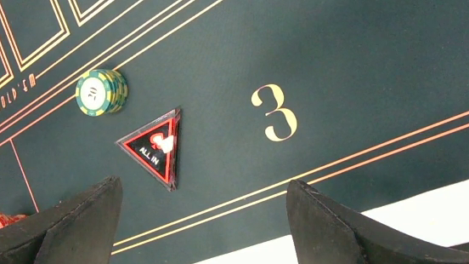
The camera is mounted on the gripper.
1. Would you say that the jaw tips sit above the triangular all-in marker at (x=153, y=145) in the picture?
No.
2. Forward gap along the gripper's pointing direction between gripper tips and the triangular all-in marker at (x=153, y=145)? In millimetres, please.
About 104mm.
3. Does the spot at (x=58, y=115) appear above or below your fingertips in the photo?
Above.
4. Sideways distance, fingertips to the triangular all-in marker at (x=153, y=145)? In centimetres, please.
4.7cm to the left.
